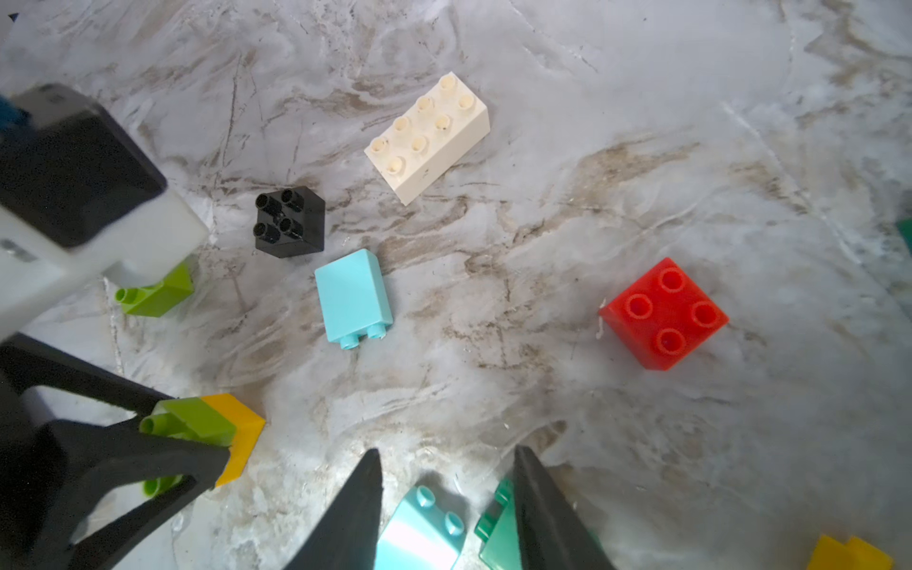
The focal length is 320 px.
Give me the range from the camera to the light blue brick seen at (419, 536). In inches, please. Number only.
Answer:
5.4
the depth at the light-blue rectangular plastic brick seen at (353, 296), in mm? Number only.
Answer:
166
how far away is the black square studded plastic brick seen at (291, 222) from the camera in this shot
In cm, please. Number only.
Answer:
17.3
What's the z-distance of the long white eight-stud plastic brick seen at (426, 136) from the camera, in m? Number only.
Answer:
0.170
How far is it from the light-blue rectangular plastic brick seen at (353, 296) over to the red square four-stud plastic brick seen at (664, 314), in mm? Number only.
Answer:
141
